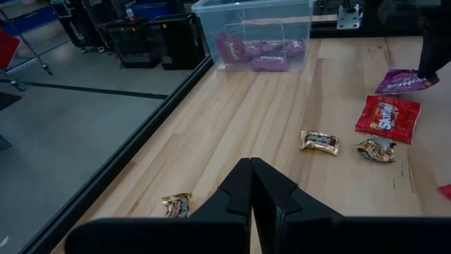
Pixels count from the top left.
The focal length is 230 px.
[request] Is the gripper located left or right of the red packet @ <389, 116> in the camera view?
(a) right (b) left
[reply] b
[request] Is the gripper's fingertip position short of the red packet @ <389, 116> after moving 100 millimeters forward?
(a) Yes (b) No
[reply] a
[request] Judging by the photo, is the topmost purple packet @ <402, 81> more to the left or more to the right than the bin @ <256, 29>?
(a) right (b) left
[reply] a
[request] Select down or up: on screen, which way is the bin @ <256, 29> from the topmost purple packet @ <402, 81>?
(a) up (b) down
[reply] a
